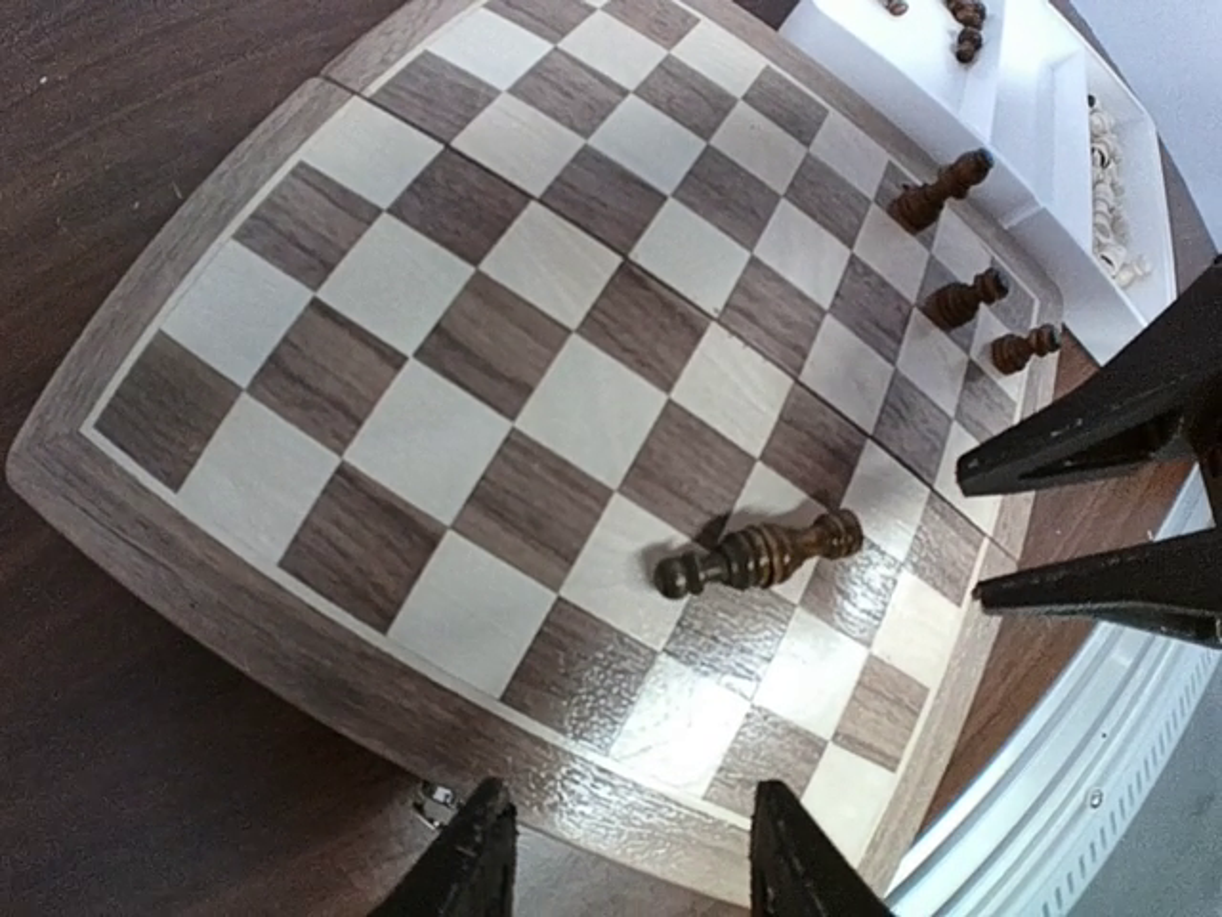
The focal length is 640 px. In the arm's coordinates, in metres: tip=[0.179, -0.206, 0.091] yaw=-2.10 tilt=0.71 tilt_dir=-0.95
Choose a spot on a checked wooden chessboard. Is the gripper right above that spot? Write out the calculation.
Checked wooden chessboard: at (545, 304)
Spot straight below the gripper: (556, 742)
Error right in the picture ≈ -0.006 m
Error up in the picture ≈ 0.111 m
Picture right, in the arm's axes = (cos(yaw), sin(yaw)) = (cos(-2.10), sin(-2.10)) = (-0.505, -0.863)
Picture up, in the arm's axes = (-sin(yaw), cos(yaw)) = (0.863, -0.505)
Move = error right × picture right + error up × picture up = -0.006 × (-0.505, -0.863) + 0.111 × (0.863, -0.505) = (0.099, -0.051) m
Target = tip + move = (0.179, -0.206) + (0.099, -0.051) = (0.278, -0.257) m
Length of the move = √(0.099² + (-0.051)²) = 0.111 m
Lined up (within 0.02 m)? 0.111 ≥ 0.02, so no
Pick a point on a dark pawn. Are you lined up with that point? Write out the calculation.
Dark pawn: at (757, 554)
Spot straight below the gripper: (556, 742)
Error right in the picture ≈ 0.048 m
Error up in the picture ≈ 0.047 m
Picture right, in the arm's axes = (cos(yaw), sin(yaw)) = (cos(-2.10), sin(-2.10)) = (-0.505, -0.863)
Picture up, in the arm's axes = (-sin(yaw), cos(yaw)) = (0.863, -0.505)
Move = error right × picture right + error up × picture up = 0.048 × (-0.505, -0.863) + 0.047 × (0.863, -0.505) = (0.016, -0.065) m
Target = tip + move = (0.179, -0.206) + (0.016, -0.065) = (0.195, -0.271) m
Length of the move = √(0.016² + (-0.065)²) = 0.067 m
Lined up (within 0.02 m)? 0.067 ≥ 0.02, so no
